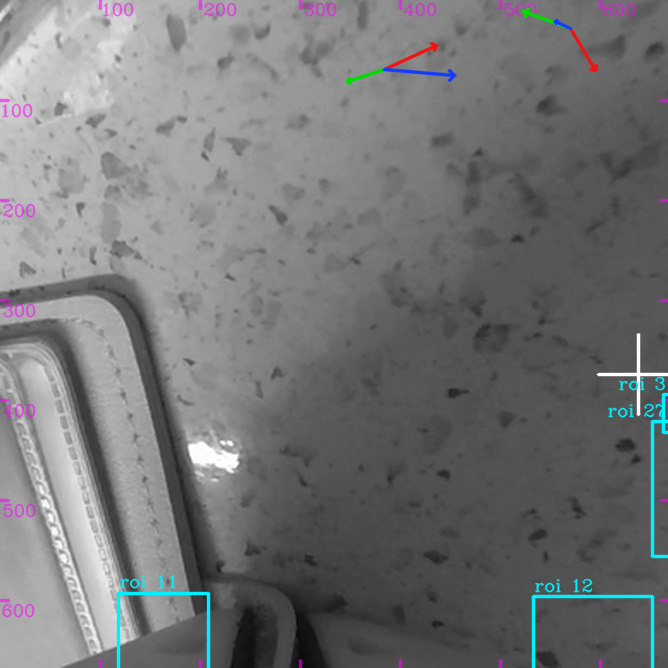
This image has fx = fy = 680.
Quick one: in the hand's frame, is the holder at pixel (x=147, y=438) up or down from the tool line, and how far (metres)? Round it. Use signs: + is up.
0.03
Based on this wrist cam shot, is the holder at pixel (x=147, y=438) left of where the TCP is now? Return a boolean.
true
